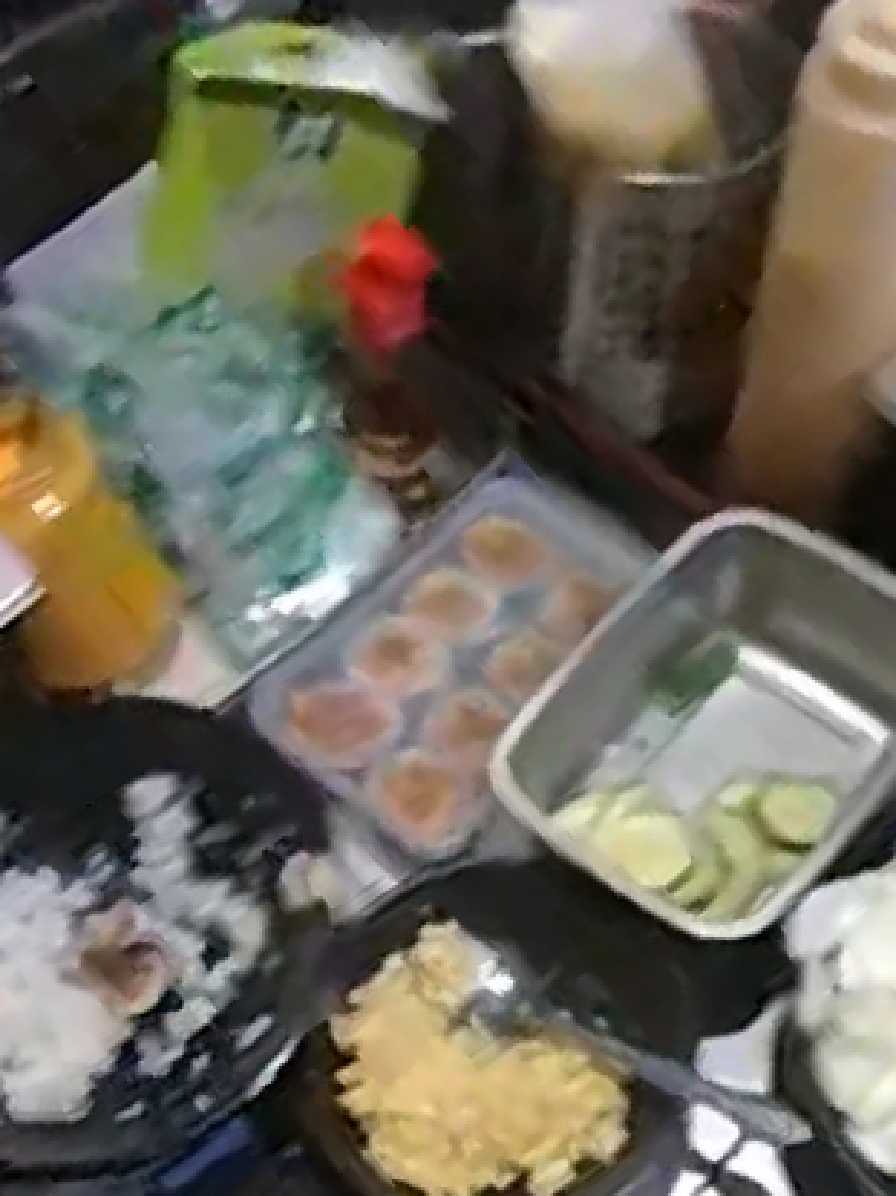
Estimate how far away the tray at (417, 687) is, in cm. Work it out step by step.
Opposite edges: (343, 820), (640, 539)
Real span ≈ 18.2 cm
Span in the image = √((640 - 343)² + (820 - 539)²) = 409 px
Focal length ≈ 1650 px
Distance = focal length · real span / span in the image = 1650 · 18.2 / 409 = 73.4 cm
